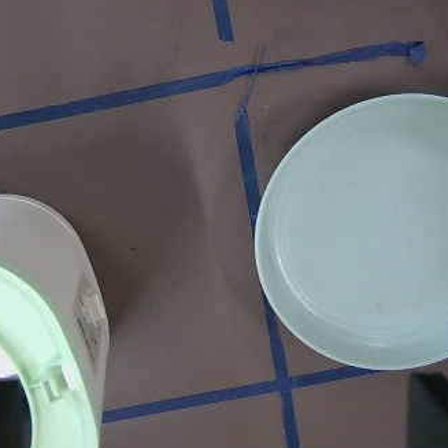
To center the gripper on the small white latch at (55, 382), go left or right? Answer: Left.
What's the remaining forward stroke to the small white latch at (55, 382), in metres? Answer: 0.134 metres.
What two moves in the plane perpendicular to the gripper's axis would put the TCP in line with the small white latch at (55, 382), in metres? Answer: 0.063 metres left and 0.059 metres down.
